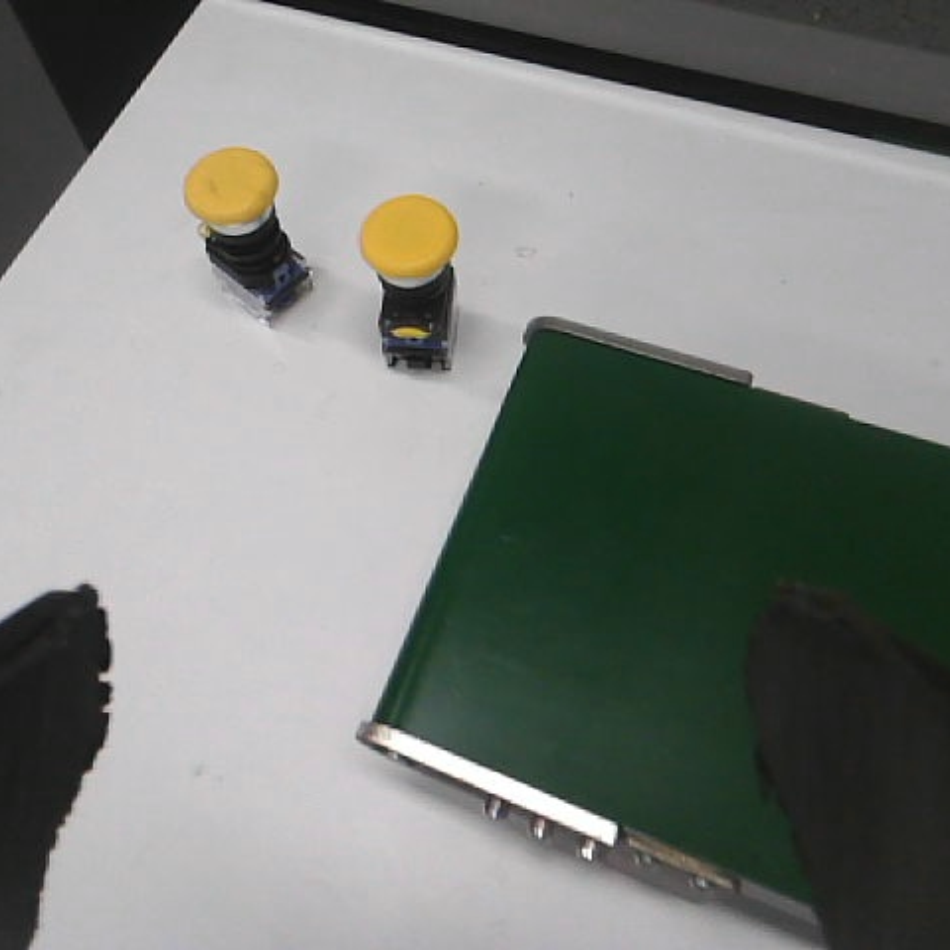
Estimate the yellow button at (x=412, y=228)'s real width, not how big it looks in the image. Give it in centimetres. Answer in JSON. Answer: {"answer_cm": 3.6}
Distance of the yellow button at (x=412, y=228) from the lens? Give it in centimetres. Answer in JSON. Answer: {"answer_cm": 37.0}
